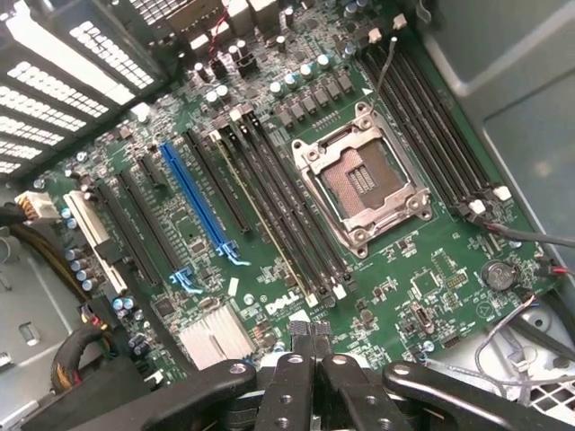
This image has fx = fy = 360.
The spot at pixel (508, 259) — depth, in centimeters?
Approx. 26.5 cm

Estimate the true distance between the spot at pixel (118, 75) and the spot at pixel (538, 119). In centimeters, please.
Approx. 26.7 cm

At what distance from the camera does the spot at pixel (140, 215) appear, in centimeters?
Approx. 27.2 cm

